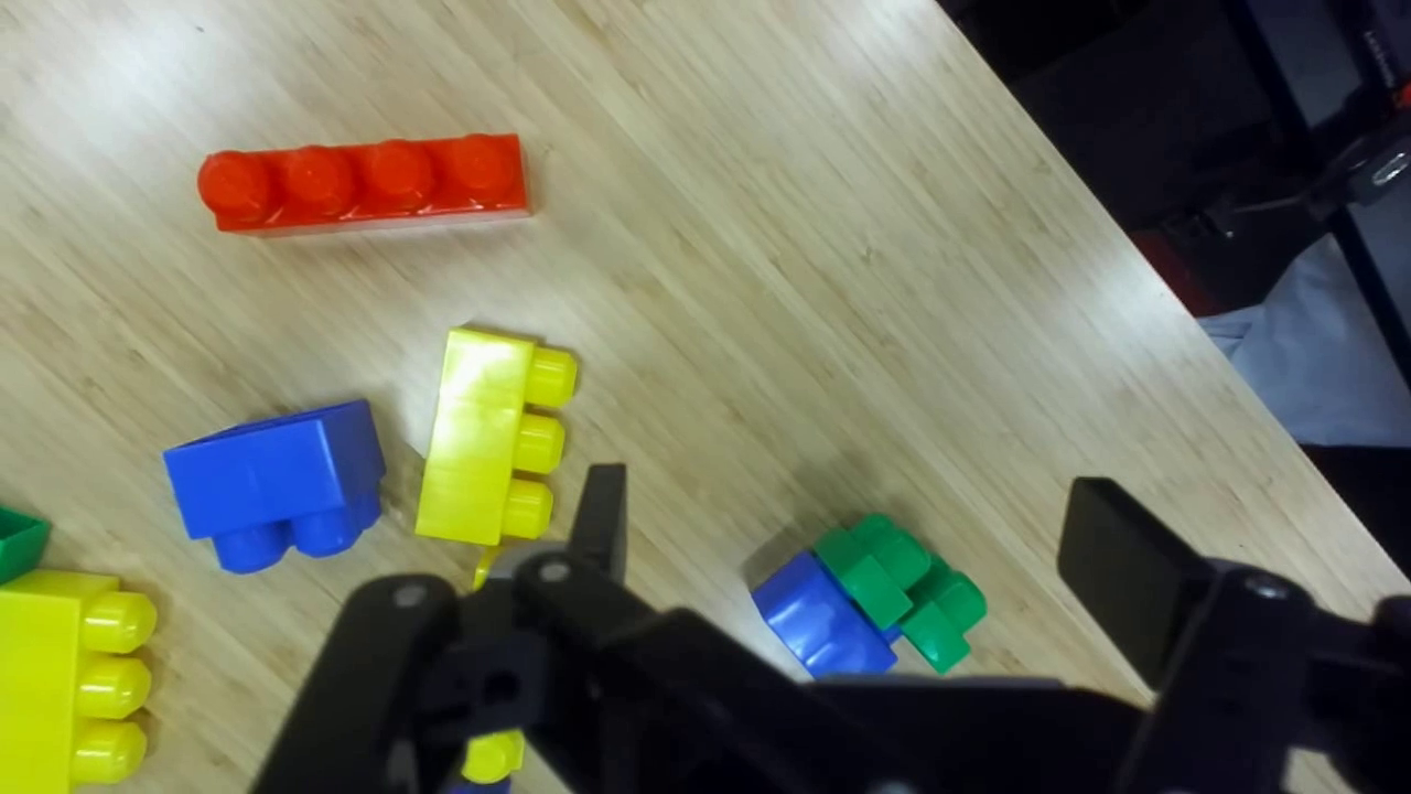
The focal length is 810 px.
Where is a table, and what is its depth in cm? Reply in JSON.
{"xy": [772, 276], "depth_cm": 39.4}
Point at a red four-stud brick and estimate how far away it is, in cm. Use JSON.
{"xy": [363, 185], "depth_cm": 33.9}
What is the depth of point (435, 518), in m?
0.366
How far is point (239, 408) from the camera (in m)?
0.381
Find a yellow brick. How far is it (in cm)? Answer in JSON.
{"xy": [473, 435], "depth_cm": 36.2}
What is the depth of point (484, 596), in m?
0.116
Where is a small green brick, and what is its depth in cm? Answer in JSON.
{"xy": [884, 578], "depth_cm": 34.8}
